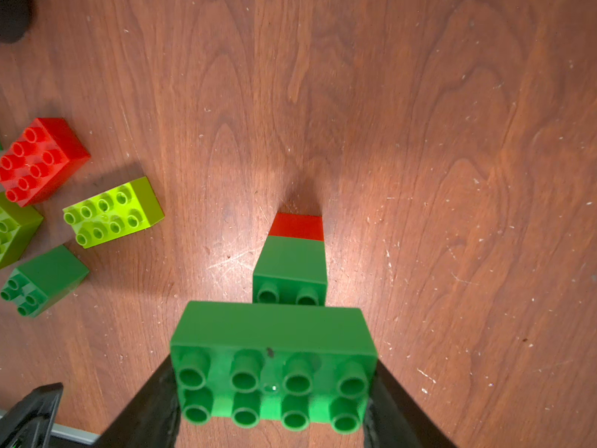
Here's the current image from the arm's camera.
**distance camera point 92,161**
17.2 cm

**Depth to point 216,43, please.**
14.5 cm

**Which has the larger depth value, point 366,194 or point 253,308?**
point 366,194

**Which one is less deep in the scene, point 378,266 or point 124,358?**
point 378,266

**What's the distance from my viewpoint to point 130,289?**
20.7 cm

**what's the real distance point 378,266 to point 130,289**
20.7 cm

